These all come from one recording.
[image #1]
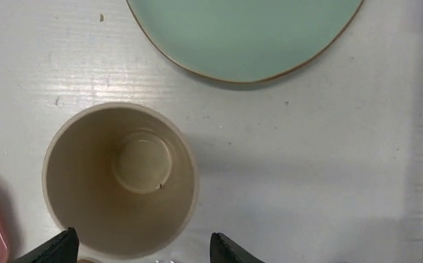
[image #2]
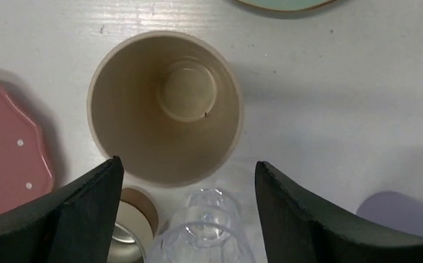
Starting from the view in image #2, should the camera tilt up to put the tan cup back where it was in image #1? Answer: yes
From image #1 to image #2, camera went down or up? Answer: down
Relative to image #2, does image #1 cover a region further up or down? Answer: up
